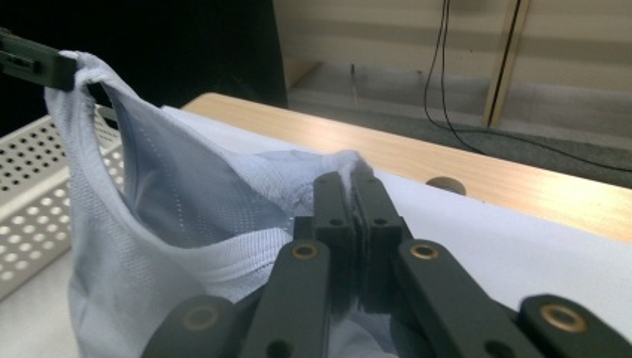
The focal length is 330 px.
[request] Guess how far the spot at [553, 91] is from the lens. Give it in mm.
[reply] 1531 mm
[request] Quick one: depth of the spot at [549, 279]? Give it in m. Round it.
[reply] 0.28 m
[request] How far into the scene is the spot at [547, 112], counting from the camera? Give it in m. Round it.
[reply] 1.44 m
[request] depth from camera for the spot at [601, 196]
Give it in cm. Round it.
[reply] 36 cm
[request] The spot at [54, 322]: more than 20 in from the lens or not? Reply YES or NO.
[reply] NO
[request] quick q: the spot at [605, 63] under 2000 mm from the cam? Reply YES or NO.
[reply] YES
